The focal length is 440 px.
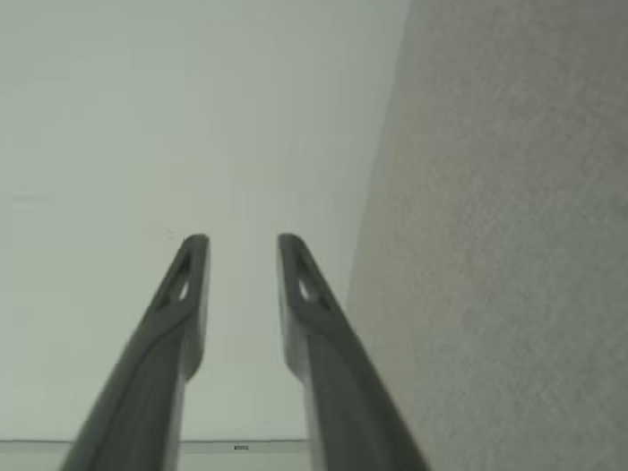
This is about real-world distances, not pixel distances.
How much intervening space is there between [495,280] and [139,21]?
50.2cm

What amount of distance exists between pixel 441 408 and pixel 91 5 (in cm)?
55.4

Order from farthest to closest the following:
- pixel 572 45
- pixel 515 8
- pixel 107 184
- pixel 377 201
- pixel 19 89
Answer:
pixel 107 184, pixel 19 89, pixel 377 201, pixel 515 8, pixel 572 45

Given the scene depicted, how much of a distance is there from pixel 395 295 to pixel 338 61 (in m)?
0.357

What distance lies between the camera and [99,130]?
0.571 meters

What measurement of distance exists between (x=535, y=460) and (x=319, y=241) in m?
0.550

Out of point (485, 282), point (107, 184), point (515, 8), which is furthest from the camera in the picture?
point (107, 184)

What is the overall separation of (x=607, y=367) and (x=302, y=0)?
0.504 meters

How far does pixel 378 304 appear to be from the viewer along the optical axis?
15.49 inches

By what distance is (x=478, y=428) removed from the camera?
241 millimetres

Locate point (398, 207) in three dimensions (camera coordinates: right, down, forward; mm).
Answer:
(62, -22, 346)

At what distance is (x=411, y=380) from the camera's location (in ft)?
1.046

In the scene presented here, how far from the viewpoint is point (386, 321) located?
0.369 metres

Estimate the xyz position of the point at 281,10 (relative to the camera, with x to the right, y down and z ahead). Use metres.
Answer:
(-0.039, -0.278, 0.530)

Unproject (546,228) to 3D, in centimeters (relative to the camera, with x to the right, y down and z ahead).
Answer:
(9.1, -0.3, 19.1)

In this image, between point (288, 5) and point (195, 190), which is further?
point (195, 190)

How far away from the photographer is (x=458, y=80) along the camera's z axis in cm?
25.6

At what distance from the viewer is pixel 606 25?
16.0 cm

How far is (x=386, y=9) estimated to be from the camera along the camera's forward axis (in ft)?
1.804

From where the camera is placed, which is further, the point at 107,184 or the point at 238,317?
the point at 238,317

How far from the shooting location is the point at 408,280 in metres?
0.325

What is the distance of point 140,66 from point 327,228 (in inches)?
14.86
